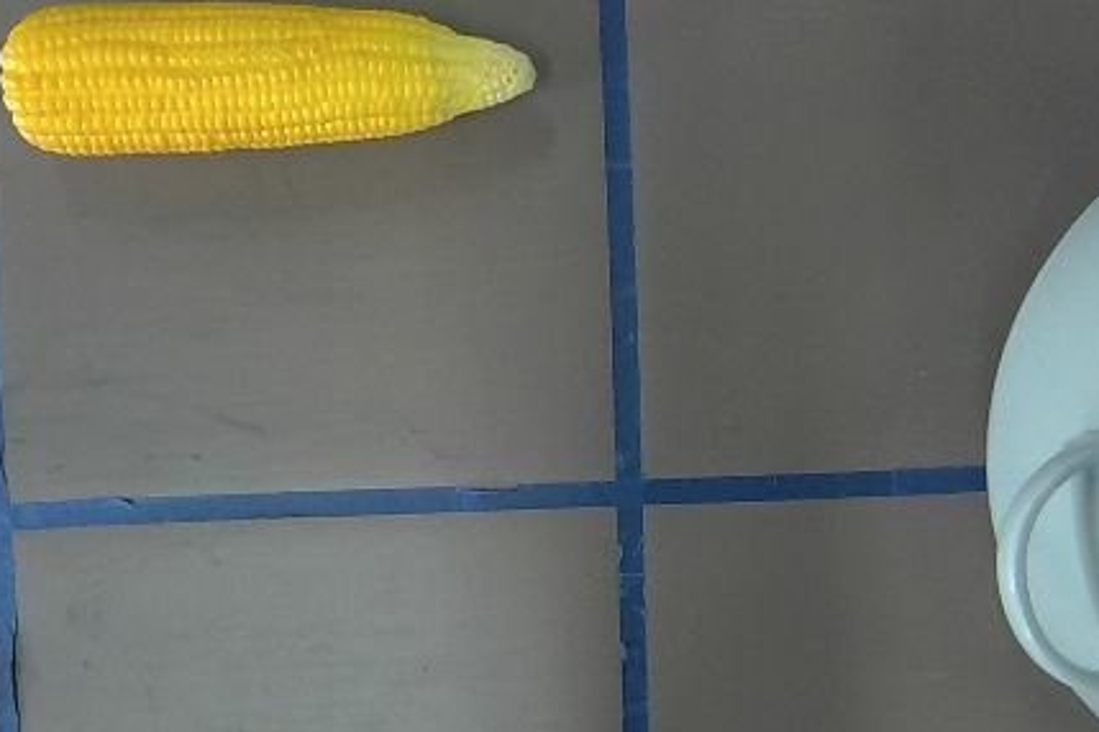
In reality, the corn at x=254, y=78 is 48 mm wide.
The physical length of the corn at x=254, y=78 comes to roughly 182 mm.
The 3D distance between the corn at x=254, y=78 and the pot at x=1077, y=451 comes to 282 mm.
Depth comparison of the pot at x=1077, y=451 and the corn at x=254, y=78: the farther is the corn.
